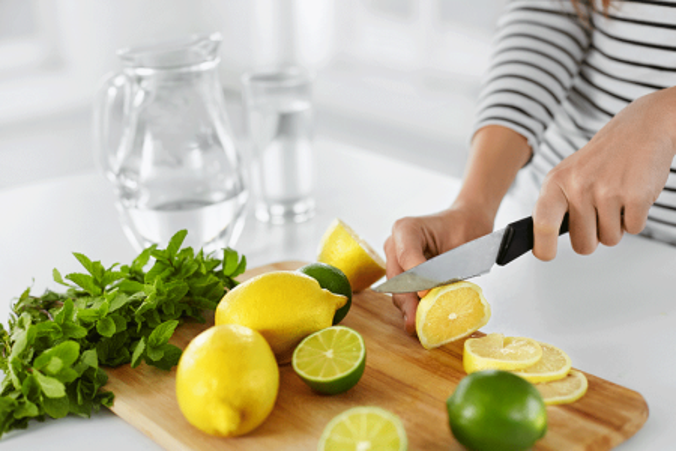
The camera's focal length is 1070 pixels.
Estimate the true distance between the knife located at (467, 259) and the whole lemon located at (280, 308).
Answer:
161 millimeters
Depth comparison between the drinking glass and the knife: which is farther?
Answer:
The drinking glass
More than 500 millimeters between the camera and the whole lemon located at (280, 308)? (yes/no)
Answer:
Yes
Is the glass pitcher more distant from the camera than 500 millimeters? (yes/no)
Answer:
Yes
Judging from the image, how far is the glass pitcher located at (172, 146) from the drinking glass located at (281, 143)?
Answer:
198 millimeters
